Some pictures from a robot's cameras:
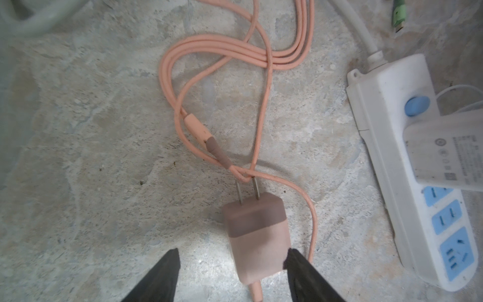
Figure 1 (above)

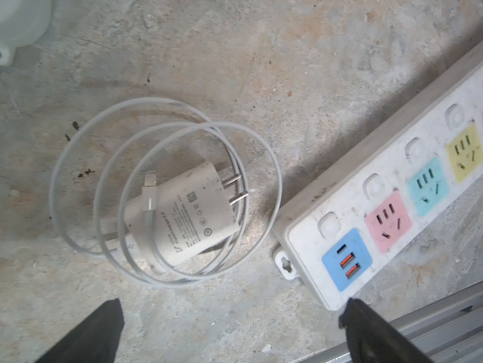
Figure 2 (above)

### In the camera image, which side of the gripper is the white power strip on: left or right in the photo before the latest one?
right

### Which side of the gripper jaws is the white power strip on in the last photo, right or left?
right

